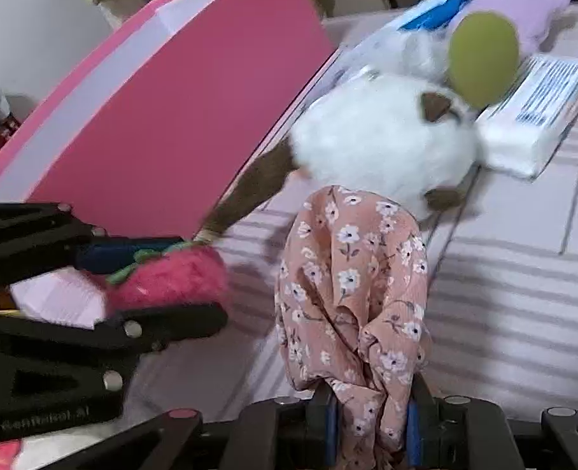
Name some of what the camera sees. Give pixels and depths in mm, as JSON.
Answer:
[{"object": "green oval plush", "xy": [484, 56], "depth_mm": 216}, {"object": "pink floral cloth", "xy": [350, 293], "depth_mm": 128}]

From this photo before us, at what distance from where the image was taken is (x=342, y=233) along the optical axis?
0.442ft

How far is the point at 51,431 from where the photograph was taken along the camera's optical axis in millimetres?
137

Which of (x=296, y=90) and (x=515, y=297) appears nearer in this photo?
(x=515, y=297)

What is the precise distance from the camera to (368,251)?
13.2 cm

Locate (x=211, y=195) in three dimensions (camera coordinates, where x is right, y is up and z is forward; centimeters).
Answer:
(-5.3, 2.7, 32.0)

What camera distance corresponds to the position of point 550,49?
26.8 cm

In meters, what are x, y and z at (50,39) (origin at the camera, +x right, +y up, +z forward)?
(-0.777, 0.622, 1.284)

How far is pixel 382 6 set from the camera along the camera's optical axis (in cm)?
118.6

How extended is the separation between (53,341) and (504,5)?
12.21 inches

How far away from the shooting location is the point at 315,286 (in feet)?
0.439

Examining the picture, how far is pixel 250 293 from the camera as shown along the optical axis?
9.97 inches

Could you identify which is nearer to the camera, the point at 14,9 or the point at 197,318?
the point at 197,318

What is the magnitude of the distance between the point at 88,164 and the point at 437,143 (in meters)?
0.184

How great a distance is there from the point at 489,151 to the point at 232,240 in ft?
0.518

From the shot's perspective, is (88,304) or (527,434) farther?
(88,304)

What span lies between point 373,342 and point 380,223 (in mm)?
35

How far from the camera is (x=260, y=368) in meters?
0.218
